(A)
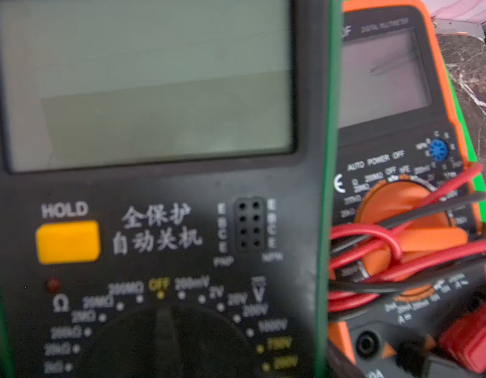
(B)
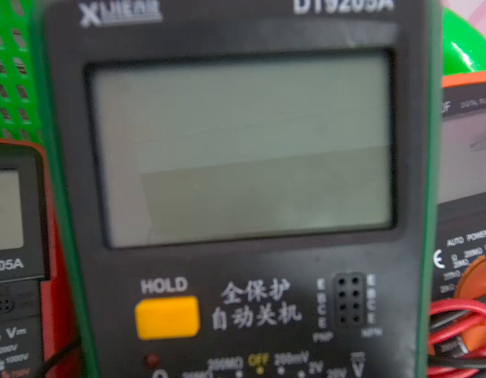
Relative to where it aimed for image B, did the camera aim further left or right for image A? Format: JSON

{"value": "right"}

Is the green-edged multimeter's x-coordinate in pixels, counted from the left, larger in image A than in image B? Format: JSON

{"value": "no"}

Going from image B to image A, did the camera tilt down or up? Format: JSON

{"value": "down"}

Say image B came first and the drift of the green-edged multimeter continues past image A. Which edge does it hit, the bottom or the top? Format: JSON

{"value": "the top"}

